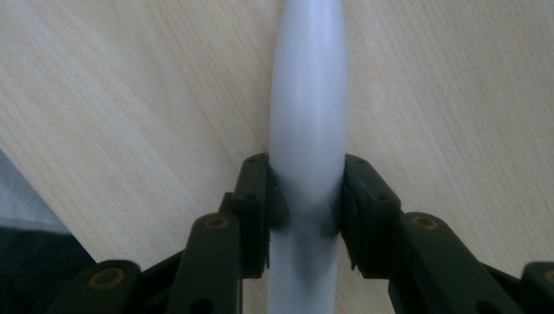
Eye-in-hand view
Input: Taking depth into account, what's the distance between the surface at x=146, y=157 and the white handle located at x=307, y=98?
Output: around 7.3 centimetres
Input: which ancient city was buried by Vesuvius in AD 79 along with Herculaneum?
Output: Pompeii
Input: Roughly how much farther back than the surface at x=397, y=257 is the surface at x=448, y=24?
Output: around 3.3 centimetres
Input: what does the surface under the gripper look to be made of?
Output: light wood or wood laminate
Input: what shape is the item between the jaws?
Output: It's long and rounded like a rod, narrowing towards the top of the photo.
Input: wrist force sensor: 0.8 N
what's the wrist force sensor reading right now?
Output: The wrist force sensor reads 0.8 N.
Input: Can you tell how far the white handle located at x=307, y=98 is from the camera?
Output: around 7.9 centimetres
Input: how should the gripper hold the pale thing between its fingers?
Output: Grip it gently but firmly so its smooth surface doesn't slip or get scratched.
